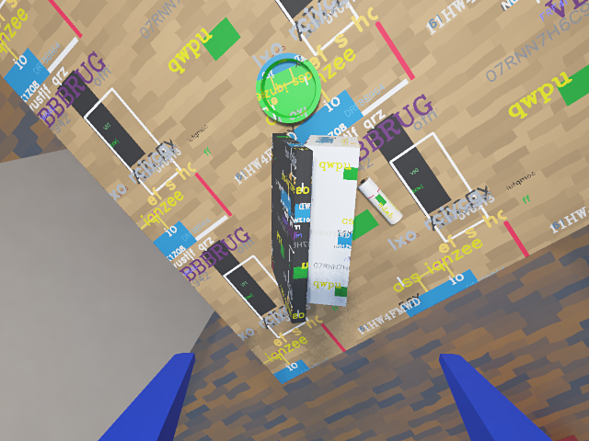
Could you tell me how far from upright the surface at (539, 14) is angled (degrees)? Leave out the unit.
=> 90
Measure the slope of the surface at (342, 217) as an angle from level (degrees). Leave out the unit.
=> 0
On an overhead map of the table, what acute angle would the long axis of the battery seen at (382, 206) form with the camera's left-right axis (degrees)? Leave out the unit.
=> 47
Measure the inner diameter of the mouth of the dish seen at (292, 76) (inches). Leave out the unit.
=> 1.9
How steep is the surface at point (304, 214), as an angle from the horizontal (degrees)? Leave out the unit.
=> 20
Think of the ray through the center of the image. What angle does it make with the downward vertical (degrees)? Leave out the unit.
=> 21
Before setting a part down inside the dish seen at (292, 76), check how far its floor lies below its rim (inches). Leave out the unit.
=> 0.4
